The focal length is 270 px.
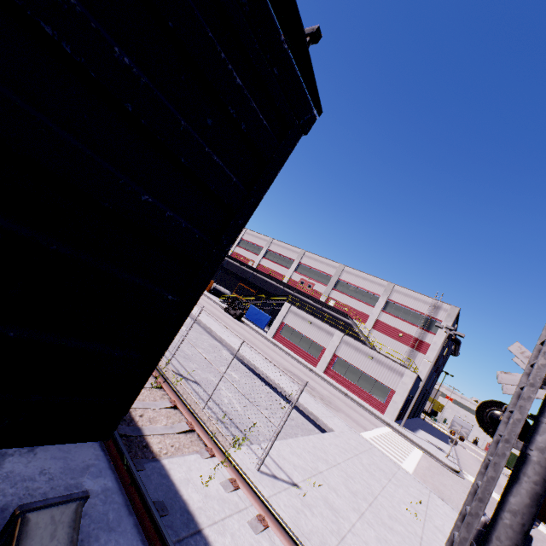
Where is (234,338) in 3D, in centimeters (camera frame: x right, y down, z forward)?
(-271, 456, 1909)

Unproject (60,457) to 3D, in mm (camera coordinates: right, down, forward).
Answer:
(-1435, 1245, 1841)

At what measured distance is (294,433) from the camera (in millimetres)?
10242

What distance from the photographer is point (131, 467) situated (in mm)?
3762

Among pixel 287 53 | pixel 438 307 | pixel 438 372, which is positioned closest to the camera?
pixel 287 53

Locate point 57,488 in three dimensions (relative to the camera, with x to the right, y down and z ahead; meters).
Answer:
(-1.30, 1.30, 1.65)

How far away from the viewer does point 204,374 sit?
10.1 m

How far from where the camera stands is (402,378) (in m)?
26.5

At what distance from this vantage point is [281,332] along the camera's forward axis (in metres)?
35.2

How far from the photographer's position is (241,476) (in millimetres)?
5051

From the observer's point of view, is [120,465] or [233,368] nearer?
[120,465]

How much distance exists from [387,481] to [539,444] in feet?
22.8

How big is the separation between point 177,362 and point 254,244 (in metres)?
46.6

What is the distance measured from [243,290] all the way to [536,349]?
4767 centimetres

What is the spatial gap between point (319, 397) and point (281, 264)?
109 feet

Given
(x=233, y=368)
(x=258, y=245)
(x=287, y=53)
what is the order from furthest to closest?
(x=258, y=245) → (x=233, y=368) → (x=287, y=53)

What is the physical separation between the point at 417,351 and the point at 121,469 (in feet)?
120

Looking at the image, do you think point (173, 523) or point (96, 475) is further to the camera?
point (173, 523)

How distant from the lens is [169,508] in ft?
12.4

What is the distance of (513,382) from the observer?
536 centimetres

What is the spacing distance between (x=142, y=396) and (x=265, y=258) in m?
46.4

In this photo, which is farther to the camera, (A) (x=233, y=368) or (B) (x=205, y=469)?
(A) (x=233, y=368)

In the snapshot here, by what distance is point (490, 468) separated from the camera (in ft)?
14.4
